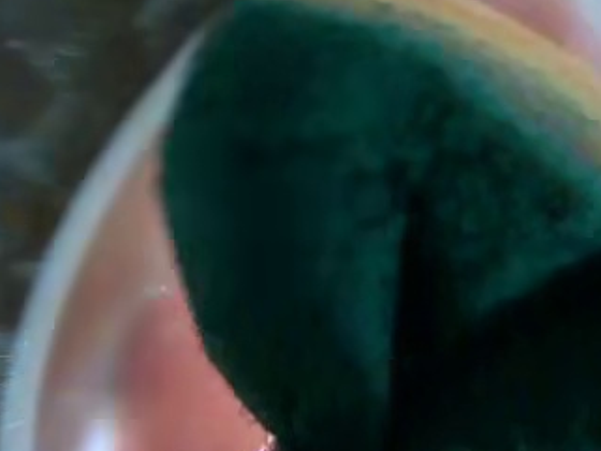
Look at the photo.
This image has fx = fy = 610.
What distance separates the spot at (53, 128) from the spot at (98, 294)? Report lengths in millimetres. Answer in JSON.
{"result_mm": 25}
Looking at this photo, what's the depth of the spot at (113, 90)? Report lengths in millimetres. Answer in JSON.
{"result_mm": 83}
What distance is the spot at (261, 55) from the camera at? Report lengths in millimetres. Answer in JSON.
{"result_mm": 80}
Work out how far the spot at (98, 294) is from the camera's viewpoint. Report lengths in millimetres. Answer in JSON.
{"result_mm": 94}
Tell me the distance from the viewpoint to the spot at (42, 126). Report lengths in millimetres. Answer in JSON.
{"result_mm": 84}
